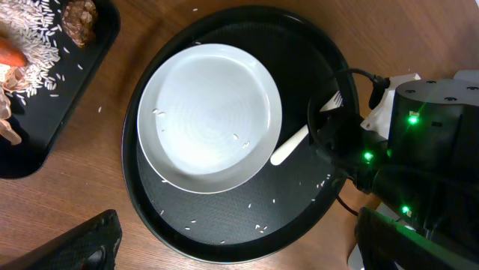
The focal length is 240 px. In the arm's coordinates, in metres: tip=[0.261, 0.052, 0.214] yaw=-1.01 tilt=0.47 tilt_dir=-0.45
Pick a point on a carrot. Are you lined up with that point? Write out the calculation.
Carrot: pixel (12, 56)
Going straight down, the gripper lands at: (167, 126)
Error right in the picture ≈ -0.134 m
Error up in the picture ≈ 0.075 m
Picture right, in the arm's axes = (cos(yaw), sin(yaw)) = (cos(-1.01), sin(-1.01)) = (0.532, -0.847)
Picture up, in the arm's axes = (-sin(yaw), cos(yaw)) = (0.847, 0.532)
Move = error right × picture right + error up × picture up = -0.134 × (0.532, -0.847) + 0.075 × (0.847, 0.532) = (-0.008, 0.153) m
Goal = tip + move = (0.261, 0.052) + (-0.008, 0.153) = (0.253, 0.205) m
Distance to move = √((-0.008)² + 0.153²) = 0.153 m
Lined up (within 0.02 m)? 0.153 ≥ 0.02, so no
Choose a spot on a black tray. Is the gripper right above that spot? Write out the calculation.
Black tray: pixel (39, 119)
Going straight down, the gripper lands at: (167, 126)
Error right in the picture ≈ -0.127 m
Error up in the picture ≈ 0.015 m
Picture right, in the arm's axes = (cos(yaw), sin(yaw)) = (cos(-1.01), sin(-1.01)) = (0.532, -0.847)
Picture up, in the arm's axes = (-sin(yaw), cos(yaw)) = (0.847, 0.532)
Move = error right × picture right + error up × picture up = -0.127 × (0.532, -0.847) + 0.015 × (0.847, 0.532) = (-0.055, 0.116) m
Goal = tip + move = (0.261, 0.052) + (-0.055, 0.116) = (0.206, 0.168) m
Distance to move = √((-0.055)² + 0.116²) = 0.128 m
Lined up (within 0.02 m)? 0.128 ≥ 0.02, so no
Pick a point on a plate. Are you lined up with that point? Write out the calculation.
Plate: pixel (208, 123)
Going straight down, the gripper lands at: (167, 126)
Error right in the picture ≈ 0.052 m
Error up in the picture ≈ 0.000 m
Picture right, in the arm's axes = (cos(yaw), sin(yaw)) = (cos(-1.01), sin(-1.01)) = (0.532, -0.847)
Picture up, in the arm's axes = (-sin(yaw), cos(yaw)) = (0.847, 0.532)
Move = error right × picture right + error up × picture up = 0.052 × (0.532, -0.847) + 0.000 × (0.847, 0.532) = (0.028, -0.044) m
Goal = tip + move = (0.261, 0.052) + (0.028, -0.044) = (0.289, 0.008) m
Distance to move = √(0.028² + (-0.044)²) = 0.052 m
Lined up (within 0.02 m)? 0.052 ≥ 0.02, so no
